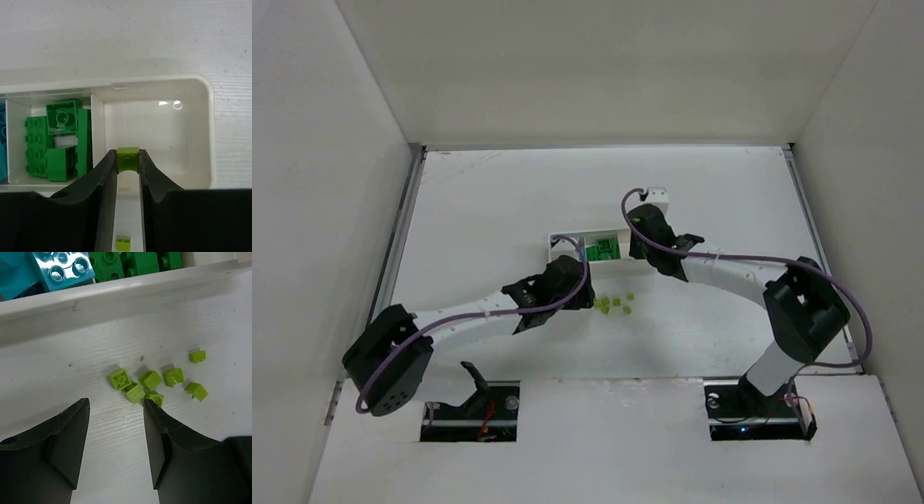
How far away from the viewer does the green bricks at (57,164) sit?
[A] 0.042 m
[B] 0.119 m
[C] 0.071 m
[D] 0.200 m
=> D
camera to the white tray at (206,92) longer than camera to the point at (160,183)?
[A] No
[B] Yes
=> B
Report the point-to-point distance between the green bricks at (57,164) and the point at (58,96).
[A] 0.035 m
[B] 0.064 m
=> B
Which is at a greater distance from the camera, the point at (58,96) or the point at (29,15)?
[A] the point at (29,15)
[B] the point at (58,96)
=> A
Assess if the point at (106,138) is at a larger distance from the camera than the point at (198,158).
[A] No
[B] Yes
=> B
